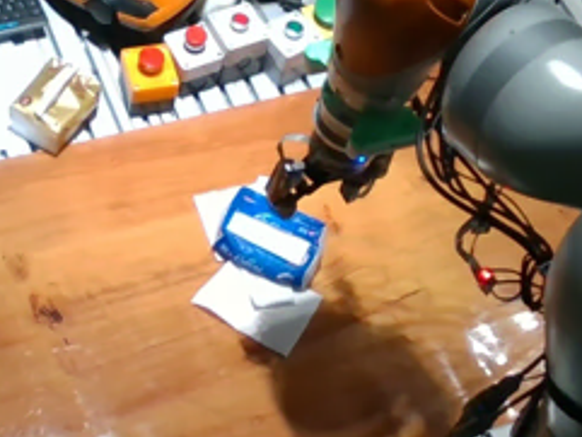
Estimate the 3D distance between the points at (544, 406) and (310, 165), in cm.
45.3
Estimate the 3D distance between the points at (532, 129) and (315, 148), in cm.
40.7
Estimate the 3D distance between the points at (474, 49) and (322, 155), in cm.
34.5
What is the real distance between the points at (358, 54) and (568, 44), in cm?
23.8
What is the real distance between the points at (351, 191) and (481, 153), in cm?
47.1
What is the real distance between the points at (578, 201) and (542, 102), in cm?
8.6
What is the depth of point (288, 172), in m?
1.231
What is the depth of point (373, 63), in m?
1.033
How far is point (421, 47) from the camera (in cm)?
99.6
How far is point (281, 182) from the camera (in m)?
1.247
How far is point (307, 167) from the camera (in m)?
1.240
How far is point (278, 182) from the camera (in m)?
1.252
